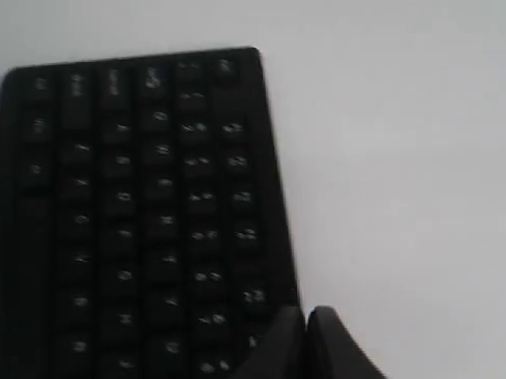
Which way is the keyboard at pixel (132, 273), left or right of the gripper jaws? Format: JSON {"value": "left"}
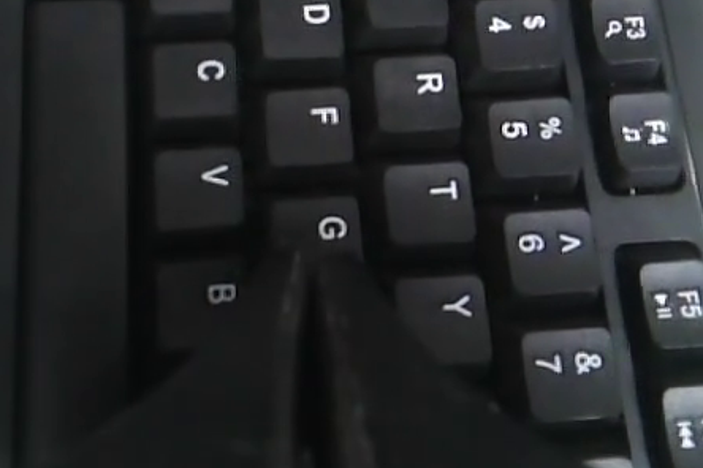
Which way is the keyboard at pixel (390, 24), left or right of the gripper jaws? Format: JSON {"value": "right"}
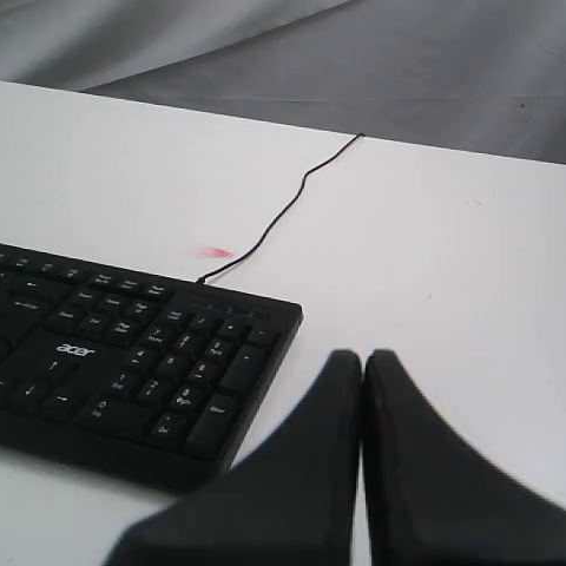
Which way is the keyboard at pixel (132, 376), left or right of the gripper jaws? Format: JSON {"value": "left"}
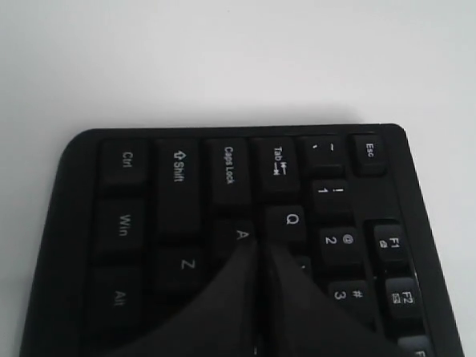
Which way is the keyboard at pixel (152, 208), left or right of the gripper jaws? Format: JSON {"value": "left"}
